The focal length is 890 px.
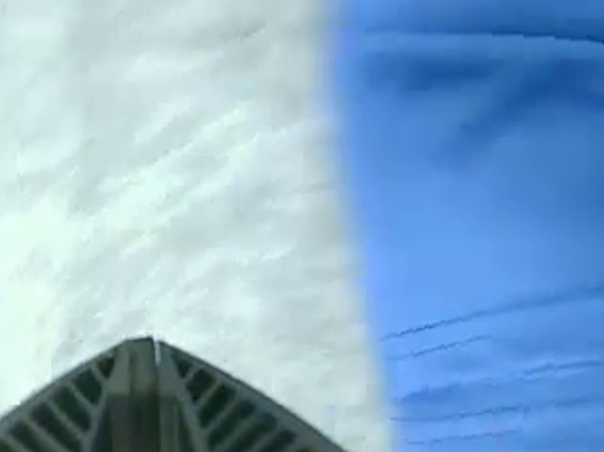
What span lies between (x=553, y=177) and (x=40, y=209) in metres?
0.14

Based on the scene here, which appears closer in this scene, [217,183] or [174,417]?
[174,417]

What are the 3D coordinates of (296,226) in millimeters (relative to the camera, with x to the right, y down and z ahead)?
(-2, 0, 250)

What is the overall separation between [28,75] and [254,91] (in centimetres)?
6.6

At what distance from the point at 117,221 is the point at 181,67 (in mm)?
48

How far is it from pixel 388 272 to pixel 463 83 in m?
0.06

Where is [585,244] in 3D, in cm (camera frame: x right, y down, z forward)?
(7.5, 0.5, 24.7)

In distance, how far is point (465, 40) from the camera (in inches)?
9.54

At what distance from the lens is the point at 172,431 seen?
0.389 feet

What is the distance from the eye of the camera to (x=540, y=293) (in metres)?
0.25

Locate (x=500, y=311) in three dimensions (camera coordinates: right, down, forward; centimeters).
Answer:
(5.4, 2.3, 25.0)

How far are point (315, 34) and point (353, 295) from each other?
73 mm

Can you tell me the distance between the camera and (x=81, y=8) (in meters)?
0.25

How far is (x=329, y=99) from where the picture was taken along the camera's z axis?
246 millimetres

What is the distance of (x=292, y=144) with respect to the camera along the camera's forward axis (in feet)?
0.81

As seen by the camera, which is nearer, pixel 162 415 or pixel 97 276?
pixel 162 415

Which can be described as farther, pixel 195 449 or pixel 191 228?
pixel 191 228

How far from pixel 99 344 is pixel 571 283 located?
0.13m

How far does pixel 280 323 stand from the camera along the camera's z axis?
0.827 ft

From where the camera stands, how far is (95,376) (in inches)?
4.77

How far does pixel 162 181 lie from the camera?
250mm
